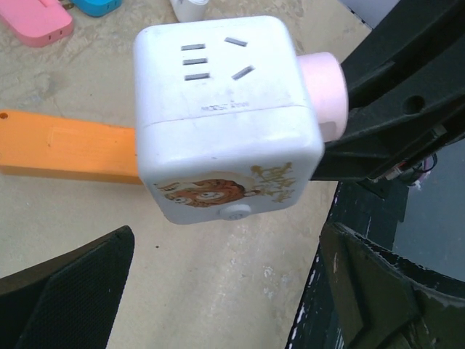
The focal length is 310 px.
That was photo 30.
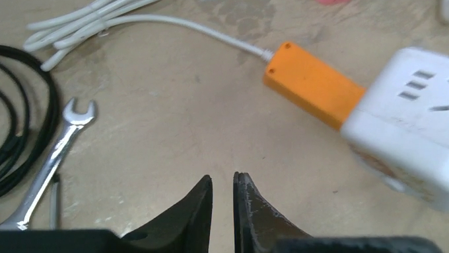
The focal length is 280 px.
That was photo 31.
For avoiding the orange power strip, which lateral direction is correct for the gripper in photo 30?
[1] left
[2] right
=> [2] right
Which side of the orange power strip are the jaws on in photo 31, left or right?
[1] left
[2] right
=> [1] left
